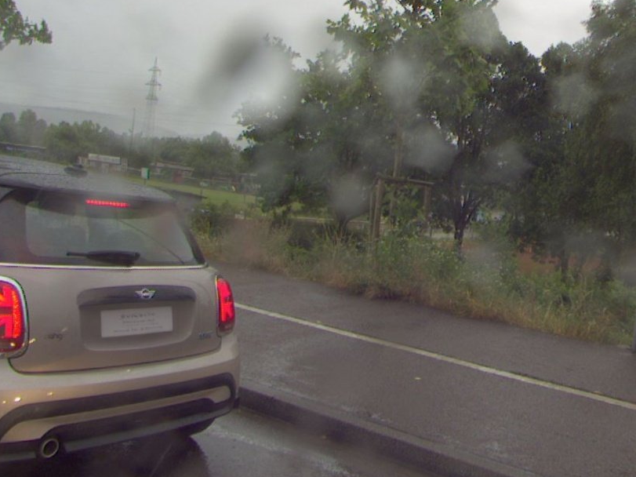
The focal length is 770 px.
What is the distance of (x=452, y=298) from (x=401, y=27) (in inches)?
138

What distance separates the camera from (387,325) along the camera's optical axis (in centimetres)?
824

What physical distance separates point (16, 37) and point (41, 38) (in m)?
0.69

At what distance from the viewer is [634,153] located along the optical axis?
3056cm

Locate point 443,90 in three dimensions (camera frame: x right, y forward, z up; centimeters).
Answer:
(179, 1079, 202)

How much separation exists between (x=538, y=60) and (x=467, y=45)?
30.8 meters

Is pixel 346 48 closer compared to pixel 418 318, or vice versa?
pixel 418 318

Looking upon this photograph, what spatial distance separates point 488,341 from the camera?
7.61 metres

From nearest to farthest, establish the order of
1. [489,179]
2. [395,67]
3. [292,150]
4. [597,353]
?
[597,353]
[395,67]
[489,179]
[292,150]

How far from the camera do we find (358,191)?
4253 cm

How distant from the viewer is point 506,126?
126 feet

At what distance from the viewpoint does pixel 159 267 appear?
156 inches

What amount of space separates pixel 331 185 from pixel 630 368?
39088 mm

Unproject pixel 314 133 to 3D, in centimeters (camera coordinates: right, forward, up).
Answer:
(-14, 5055, 655)

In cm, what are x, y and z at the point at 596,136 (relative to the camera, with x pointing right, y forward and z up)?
(1133, 3017, 400)

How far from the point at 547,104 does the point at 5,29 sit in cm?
2849

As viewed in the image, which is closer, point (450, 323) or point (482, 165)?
point (450, 323)

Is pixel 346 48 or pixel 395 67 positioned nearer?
pixel 346 48

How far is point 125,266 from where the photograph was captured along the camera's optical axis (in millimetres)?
3784

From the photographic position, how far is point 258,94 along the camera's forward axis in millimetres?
45600

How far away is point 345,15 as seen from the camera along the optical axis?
999cm

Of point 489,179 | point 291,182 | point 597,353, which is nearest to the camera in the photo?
point 597,353

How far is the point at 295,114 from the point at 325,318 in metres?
36.6
